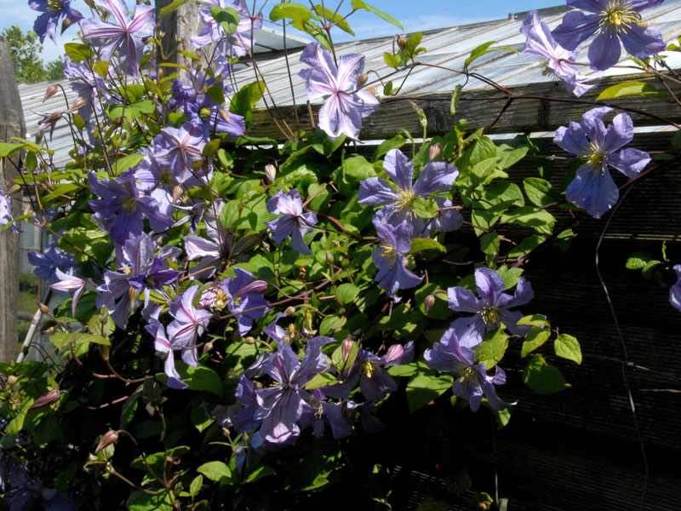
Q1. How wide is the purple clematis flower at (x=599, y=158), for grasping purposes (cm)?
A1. 10.4 cm

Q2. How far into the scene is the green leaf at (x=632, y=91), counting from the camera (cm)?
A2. 101.2 cm

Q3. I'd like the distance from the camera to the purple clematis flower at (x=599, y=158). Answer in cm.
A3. 104.4 cm

